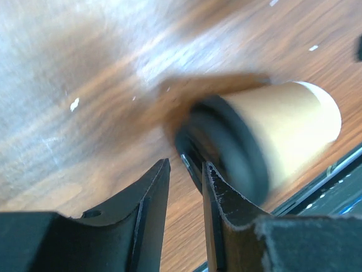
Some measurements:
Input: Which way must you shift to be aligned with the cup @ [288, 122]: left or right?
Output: Relative to the end effector, the cup @ [288, 122] falls on the right.
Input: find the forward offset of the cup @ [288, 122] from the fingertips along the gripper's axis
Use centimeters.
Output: The approach-axis offset between the TCP and the cup @ [288, 122] is 2.4 centimeters.
